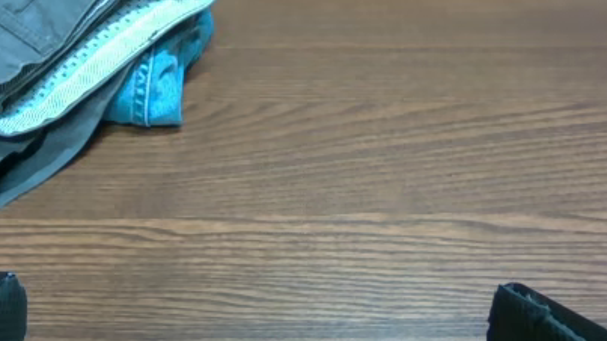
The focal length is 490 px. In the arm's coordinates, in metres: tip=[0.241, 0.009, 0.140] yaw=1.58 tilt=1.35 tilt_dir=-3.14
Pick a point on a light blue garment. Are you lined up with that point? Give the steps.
Light blue garment: at (146, 103)
Going straight down, the gripper lands: below the image
Error right in the image ≈ -0.082 m
Error up in the image ≈ 0.242 m
Image right, in the arm's axes = (cos(yaw), sin(yaw)) = (cos(1.58), sin(1.58)) = (-0.009, 1.000)
Image up, in the arm's axes = (-sin(yaw), cos(yaw)) = (-1.000, -0.009)
Move = error right · image right + error up · image up = -0.082 · (-0.009, 1.000) + 0.242 · (-1.000, -0.009) = (-0.241, -0.084) m
Target = tip + move = (0.241, 0.009) + (-0.241, -0.084) = (0.000, -0.075) m
Distance to move = √((-0.241)² + (-0.084)²) = 0.255 m
Lined up (within 0.02 m)? 0.255 ≥ 0.02, so no
